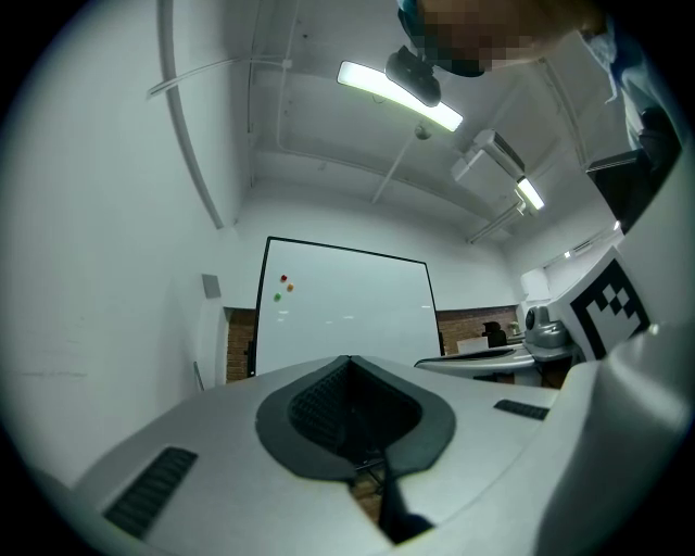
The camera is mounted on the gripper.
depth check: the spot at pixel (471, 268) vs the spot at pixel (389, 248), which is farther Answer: spot at pixel (471, 268)
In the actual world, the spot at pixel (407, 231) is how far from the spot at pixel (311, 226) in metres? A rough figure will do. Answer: 1.4
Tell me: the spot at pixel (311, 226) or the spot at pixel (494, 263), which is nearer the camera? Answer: spot at pixel (311, 226)
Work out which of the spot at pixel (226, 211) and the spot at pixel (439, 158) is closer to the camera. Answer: spot at pixel (226, 211)
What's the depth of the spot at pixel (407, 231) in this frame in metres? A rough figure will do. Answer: 2.2
